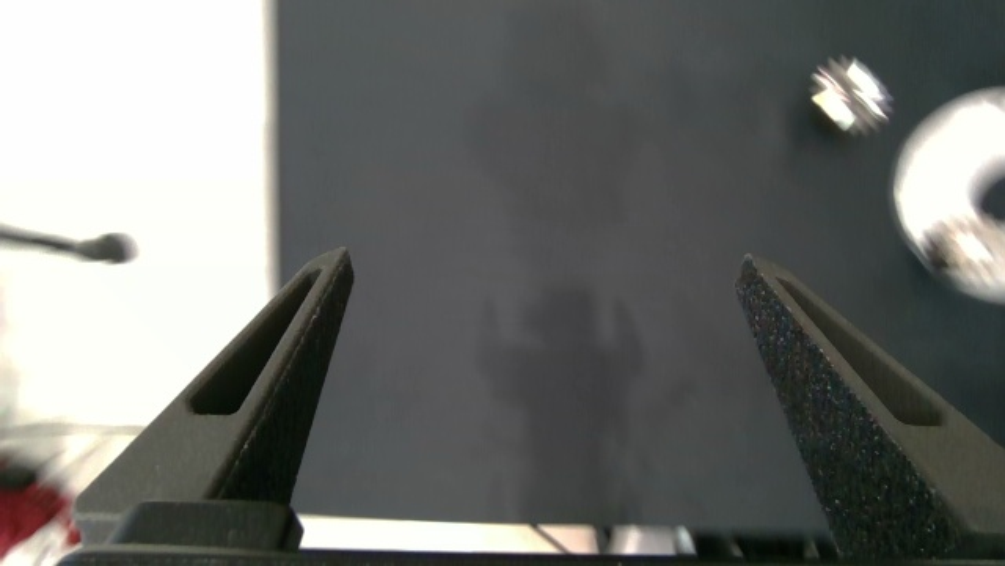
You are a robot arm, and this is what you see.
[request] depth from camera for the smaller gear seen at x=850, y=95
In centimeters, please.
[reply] 36.4 cm
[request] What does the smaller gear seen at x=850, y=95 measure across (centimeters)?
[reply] 4.3 cm
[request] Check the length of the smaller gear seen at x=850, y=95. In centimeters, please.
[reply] 6.1 cm
